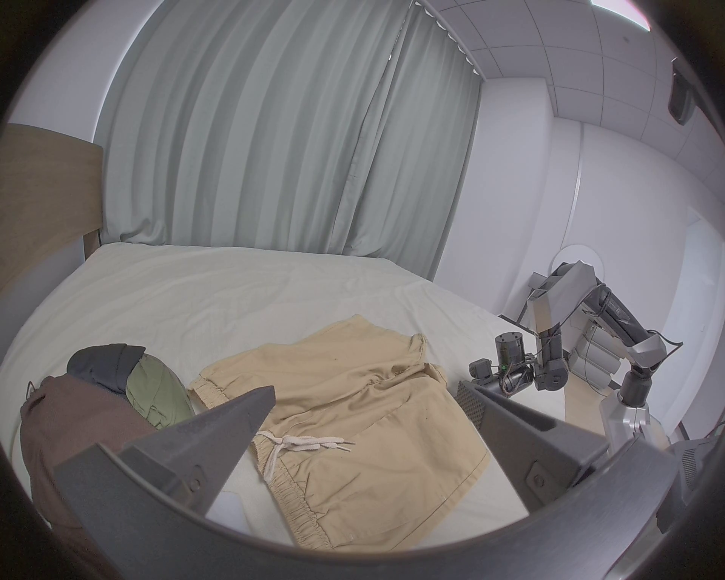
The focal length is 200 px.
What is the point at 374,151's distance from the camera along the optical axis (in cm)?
117.3

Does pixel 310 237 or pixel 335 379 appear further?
pixel 310 237

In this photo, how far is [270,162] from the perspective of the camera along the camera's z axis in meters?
0.872

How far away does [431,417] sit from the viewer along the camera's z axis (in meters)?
0.270

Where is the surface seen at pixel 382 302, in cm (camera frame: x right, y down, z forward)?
(7.8, 4.6, 76.9)

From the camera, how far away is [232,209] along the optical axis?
875 millimetres

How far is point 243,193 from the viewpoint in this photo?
88.5cm

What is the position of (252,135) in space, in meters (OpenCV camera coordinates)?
(-0.563, -0.795, 0.750)

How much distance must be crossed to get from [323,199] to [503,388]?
130.3 cm

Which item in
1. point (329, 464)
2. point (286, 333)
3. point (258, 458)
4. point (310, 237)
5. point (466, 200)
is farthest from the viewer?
point (466, 200)

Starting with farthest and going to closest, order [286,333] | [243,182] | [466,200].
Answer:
1. [466,200]
2. [243,182]
3. [286,333]

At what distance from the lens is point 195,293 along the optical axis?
1.457ft

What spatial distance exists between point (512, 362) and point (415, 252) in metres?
1.733

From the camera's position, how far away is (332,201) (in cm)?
123.2

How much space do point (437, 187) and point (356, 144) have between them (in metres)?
0.993

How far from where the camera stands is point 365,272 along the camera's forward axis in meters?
1.135

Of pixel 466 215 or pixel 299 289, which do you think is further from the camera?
pixel 466 215

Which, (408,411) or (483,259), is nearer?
(408,411)

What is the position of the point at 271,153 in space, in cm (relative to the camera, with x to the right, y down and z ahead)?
(-48.2, -73.0, 84.7)

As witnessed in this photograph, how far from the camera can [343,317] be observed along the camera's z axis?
573 millimetres

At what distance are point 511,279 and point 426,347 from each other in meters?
2.072

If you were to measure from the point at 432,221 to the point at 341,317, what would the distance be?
67.08 inches

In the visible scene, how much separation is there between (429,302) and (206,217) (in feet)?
3.976
